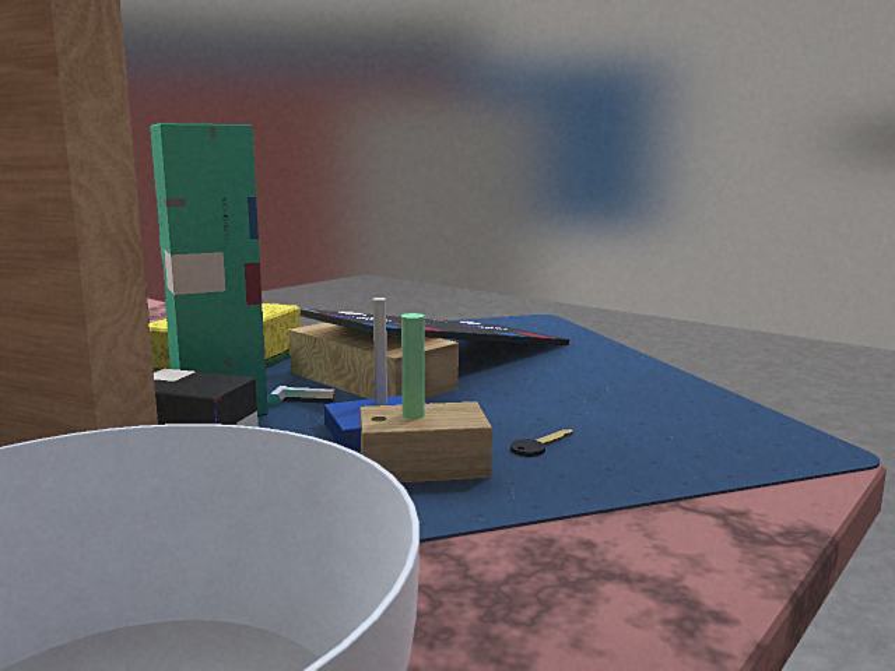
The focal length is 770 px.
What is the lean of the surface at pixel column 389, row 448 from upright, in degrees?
0

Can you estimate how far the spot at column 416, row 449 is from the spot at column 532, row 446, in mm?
77

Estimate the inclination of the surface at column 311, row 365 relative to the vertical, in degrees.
0

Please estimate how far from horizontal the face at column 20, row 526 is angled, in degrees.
82

